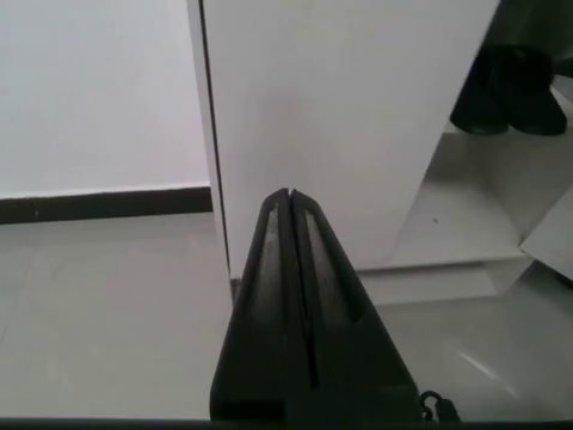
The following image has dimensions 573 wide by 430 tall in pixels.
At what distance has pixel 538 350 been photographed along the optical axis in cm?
61.6

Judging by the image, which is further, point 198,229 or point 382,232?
point 198,229

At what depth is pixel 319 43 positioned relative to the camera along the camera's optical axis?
28.9 centimetres

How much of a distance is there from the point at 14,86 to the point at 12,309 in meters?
0.343

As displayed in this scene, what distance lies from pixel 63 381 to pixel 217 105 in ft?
1.535

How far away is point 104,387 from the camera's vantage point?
1.718 feet

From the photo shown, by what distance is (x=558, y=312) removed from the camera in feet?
2.161

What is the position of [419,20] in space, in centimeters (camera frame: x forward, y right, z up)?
(28.9, 9.6, 14.1)

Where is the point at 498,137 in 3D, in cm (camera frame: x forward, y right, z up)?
(61.2, 31.9, 11.7)

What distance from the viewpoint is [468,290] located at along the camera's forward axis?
657mm

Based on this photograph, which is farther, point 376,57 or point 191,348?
point 191,348

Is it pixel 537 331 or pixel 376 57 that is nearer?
pixel 376 57

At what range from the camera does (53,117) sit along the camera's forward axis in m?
0.549

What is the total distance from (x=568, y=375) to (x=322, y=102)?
22.54 inches

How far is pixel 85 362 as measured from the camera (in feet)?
1.783

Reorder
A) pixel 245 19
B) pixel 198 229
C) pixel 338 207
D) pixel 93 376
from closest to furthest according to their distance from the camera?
1. pixel 245 19
2. pixel 338 207
3. pixel 93 376
4. pixel 198 229

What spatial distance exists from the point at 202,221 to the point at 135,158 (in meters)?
0.164

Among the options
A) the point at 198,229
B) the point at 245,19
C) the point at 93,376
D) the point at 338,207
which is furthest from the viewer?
the point at 198,229

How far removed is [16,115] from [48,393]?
40.2 cm

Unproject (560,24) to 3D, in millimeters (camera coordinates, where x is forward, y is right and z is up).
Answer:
(499, 333, 232)

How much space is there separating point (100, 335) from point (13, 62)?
1.319ft

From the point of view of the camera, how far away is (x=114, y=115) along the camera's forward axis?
562 millimetres

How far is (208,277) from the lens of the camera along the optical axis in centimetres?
64.1
